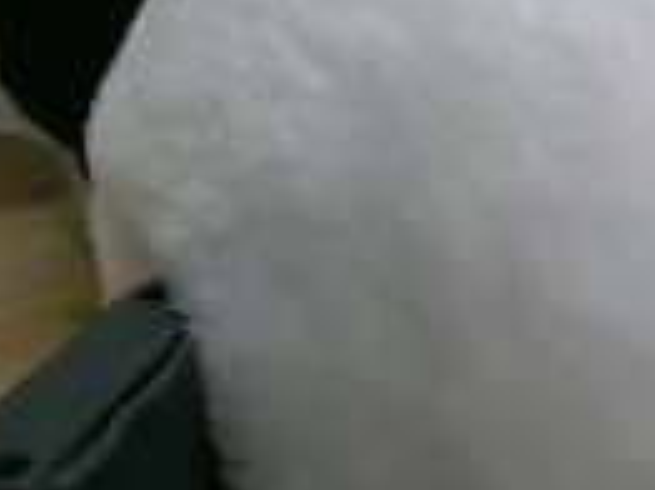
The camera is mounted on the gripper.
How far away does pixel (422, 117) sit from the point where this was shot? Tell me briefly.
7.1 cm from the camera.
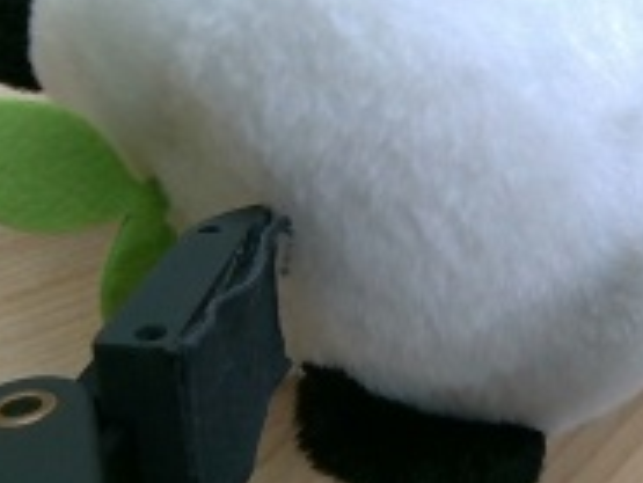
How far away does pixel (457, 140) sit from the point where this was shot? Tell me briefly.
10.9 cm from the camera.
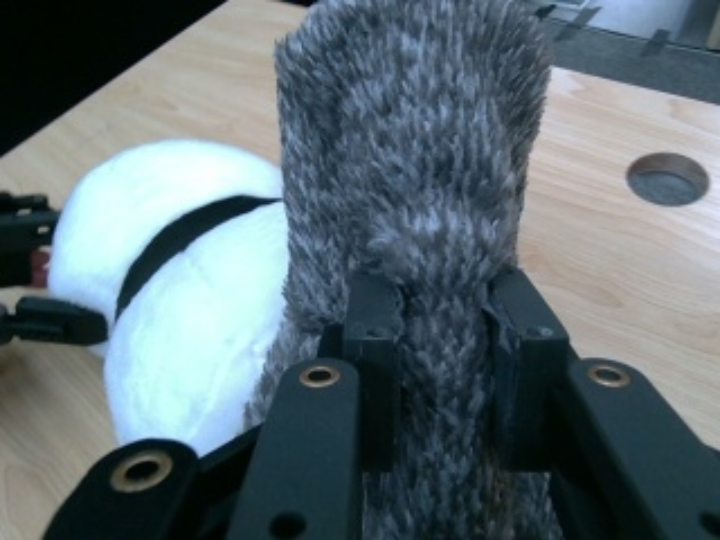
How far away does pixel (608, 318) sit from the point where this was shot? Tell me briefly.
26.5 cm from the camera.
